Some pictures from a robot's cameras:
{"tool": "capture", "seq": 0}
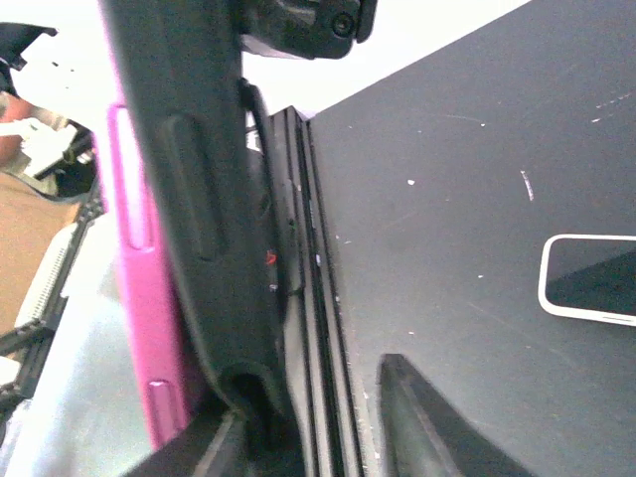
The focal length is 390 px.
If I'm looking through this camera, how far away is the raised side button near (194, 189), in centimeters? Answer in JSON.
{"result_cm": 5.1}

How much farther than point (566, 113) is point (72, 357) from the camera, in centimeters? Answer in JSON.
{"result_cm": 20.0}

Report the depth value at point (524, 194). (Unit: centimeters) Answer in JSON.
{"result_cm": 40.0}

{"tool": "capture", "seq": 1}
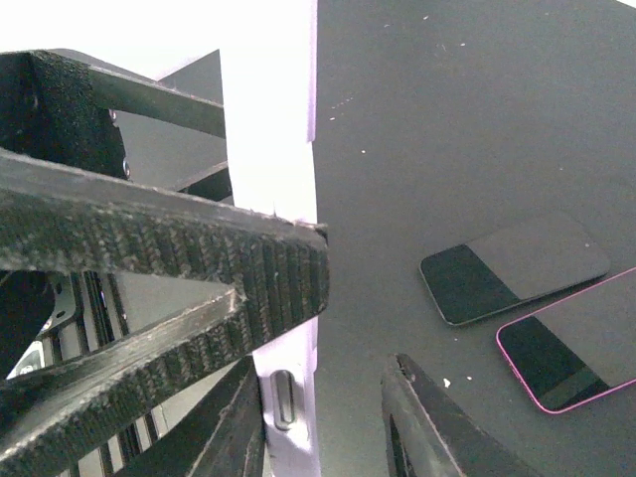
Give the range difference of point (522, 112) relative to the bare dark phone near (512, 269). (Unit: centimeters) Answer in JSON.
{"result_cm": 9.5}

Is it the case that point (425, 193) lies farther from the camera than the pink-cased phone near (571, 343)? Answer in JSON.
{"result": true}

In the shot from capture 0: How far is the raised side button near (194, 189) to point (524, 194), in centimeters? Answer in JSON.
{"result_cm": 42.1}

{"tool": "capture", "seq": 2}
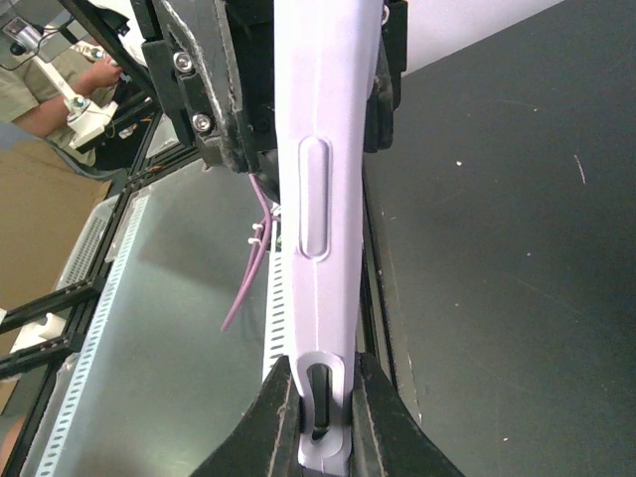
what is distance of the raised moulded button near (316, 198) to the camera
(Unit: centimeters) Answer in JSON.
{"result_cm": 6.0}

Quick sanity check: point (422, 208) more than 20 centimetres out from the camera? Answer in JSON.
{"result": true}

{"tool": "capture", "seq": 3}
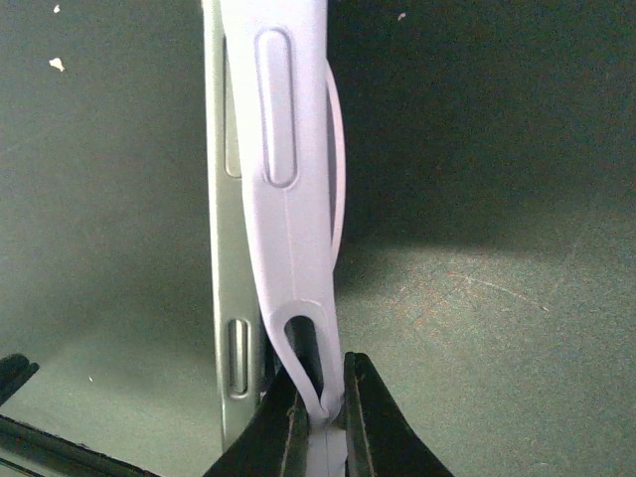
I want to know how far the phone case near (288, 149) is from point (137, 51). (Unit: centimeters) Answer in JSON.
{"result_cm": 10.1}

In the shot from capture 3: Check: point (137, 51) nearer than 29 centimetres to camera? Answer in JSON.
{"result": true}

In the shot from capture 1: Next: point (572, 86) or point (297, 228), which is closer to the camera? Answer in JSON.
{"result": "point (297, 228)"}

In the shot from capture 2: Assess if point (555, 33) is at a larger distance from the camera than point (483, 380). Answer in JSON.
{"result": true}

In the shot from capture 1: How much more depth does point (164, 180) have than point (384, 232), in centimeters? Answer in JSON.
{"result_cm": 10.9}

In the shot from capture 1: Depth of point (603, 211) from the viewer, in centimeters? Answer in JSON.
{"result_cm": 35.3}

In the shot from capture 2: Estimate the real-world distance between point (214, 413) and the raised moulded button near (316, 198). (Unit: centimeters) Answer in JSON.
{"result_cm": 46.1}

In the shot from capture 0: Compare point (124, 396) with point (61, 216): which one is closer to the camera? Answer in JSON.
{"result": "point (124, 396)"}

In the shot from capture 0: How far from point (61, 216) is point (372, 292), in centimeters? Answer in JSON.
{"result_cm": 357.6}

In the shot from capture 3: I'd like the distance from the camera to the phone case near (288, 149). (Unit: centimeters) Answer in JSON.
{"result_cm": 5.5}

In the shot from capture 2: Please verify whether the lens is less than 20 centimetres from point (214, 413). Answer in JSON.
{"result": false}

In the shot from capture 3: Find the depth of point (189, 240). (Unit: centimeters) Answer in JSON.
{"result_cm": 15.0}

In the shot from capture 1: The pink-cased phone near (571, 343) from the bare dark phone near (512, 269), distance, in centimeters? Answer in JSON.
{"result_cm": 7.2}

